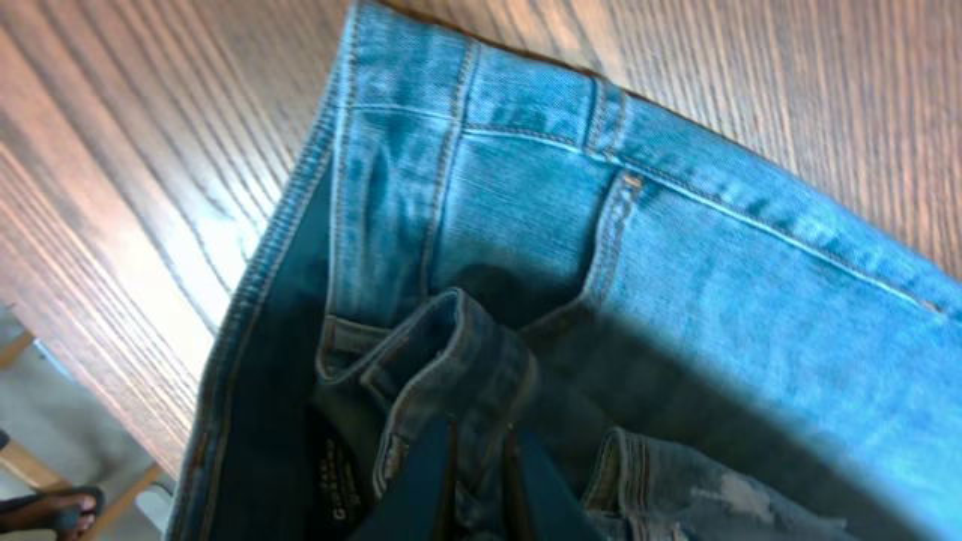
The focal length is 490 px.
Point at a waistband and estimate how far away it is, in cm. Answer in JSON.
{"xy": [418, 69], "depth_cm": 16.6}
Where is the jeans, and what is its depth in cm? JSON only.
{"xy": [543, 265], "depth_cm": 19.2}
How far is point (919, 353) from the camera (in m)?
0.205
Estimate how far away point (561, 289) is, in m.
0.195
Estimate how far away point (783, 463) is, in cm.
22.4
